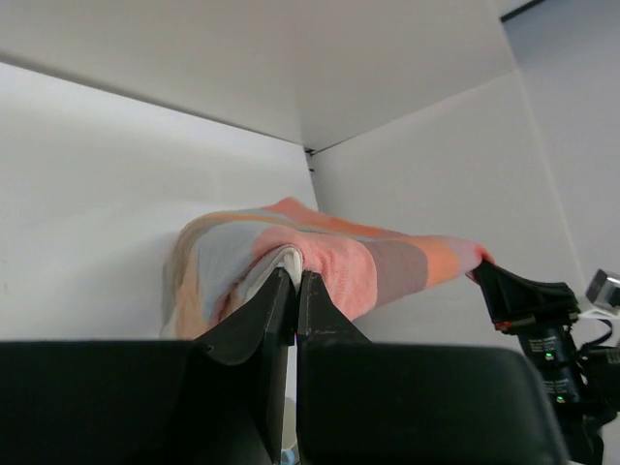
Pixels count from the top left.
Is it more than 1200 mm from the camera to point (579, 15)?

No

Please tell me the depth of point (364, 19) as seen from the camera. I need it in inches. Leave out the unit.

22.6

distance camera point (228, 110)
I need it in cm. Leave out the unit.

78.4

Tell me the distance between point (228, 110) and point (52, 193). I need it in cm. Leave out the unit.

37.8

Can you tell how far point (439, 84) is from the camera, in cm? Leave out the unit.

84.2

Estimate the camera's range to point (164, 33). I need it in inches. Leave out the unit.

20.5

